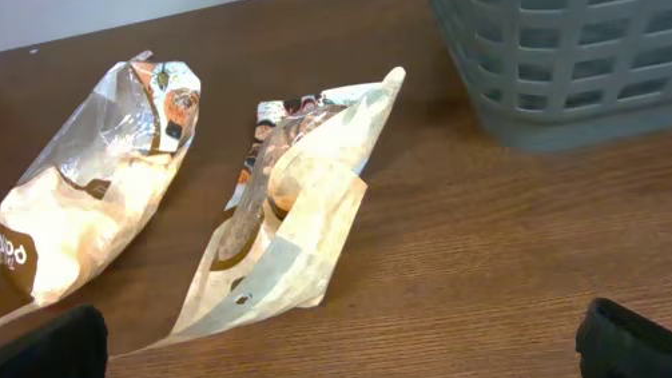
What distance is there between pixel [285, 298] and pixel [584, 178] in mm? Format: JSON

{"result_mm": 198}

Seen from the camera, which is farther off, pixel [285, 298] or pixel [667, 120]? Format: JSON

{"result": "pixel [667, 120]"}

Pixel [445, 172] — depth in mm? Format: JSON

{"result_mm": 296}

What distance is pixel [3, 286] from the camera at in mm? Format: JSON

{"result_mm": 300}

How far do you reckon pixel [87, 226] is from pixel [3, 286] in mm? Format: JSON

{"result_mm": 72}

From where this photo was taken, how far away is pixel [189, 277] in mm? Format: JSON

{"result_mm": 287}

